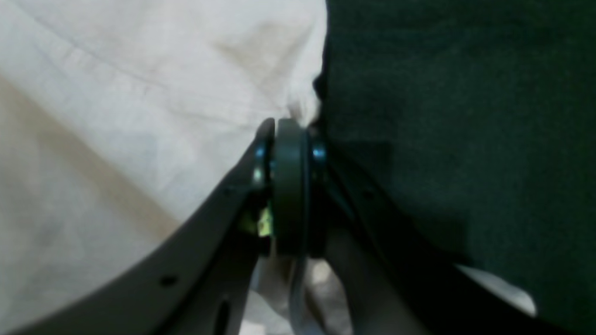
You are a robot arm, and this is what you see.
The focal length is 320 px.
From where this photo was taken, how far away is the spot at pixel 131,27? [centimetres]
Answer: 13.4 cm.
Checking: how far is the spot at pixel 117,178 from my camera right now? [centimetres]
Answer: 14.3 cm.
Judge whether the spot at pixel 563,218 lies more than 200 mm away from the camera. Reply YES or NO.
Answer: NO.
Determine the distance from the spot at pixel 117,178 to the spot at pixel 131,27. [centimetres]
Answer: 6.5 cm.
